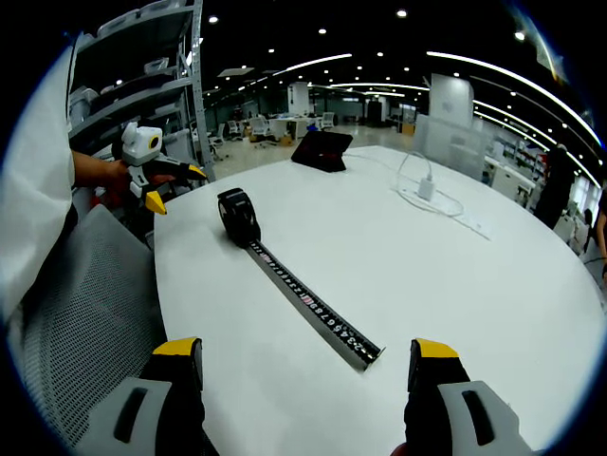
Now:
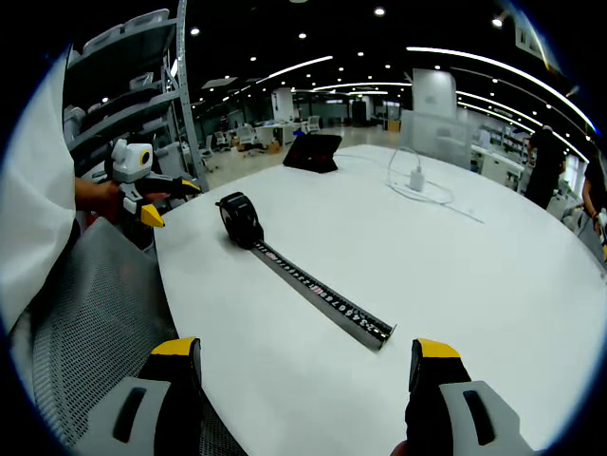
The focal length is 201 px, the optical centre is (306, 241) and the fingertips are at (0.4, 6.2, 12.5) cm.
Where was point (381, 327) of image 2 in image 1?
[369, 347]
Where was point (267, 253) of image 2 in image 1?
[262, 254]
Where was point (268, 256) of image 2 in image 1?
[262, 258]
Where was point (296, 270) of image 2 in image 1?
[289, 275]
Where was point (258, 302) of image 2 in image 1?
[247, 305]
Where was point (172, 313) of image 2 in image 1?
[161, 307]
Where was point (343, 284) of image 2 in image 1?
[334, 294]
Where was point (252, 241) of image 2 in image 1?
[248, 240]
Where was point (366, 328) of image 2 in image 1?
[353, 347]
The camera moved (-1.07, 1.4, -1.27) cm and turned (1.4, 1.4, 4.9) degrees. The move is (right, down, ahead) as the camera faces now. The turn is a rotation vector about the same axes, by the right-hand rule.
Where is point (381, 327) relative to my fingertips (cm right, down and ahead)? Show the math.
In image 1: (369, 347)
Lens distortion: too large to triangulate
Estimated depth ≈ 18.3 cm
Right of the camera ≈ 7.8 cm
Down from the camera ≈ 8.8 cm
Offset = (right, down, depth) - fingertips = (7.8, 8.8, 18.3) - (0.4, 6.2, 12.5) = (7.4, 2.6, 5.8) cm
Would the fingertips close on that exact spot? no
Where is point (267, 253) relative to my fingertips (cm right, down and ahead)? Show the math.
In image 1: (262, 254)
Lens distortion: small
Corrected for the turn = (262, 254) rotated by (-1.4, -1.4, -4.9) degrees = (258, 263)
Parallax in y = 263 - 253 = 10 px
Pixels from centre = 263 - 241 = 22 px
Depth = (focal length * move down - pixels from centre * move ahead) / parallax = (201 * 1.4 - 22 * (-1.27)) / 10 = (281.4 - (-27.94)) / 10 = 309.34 / 10 = 30.9 cm
Right of the camera = (x - centre x) * depth / focal length = (267 - 306) * 30.9 / 201 = -6.0 cm
Down from the camera = (y - centre y) * depth / focal length = (253 - 241) * 30.9 / 201 = 1.8 cm
Offset = (right, down, depth) - fingertips = (-6.0, 1.8, 30.9) - (0.4, 6.2, 12.5) = (-6.4, -4.4, 18.4) cm
Would the fingertips close on that exact spot? no
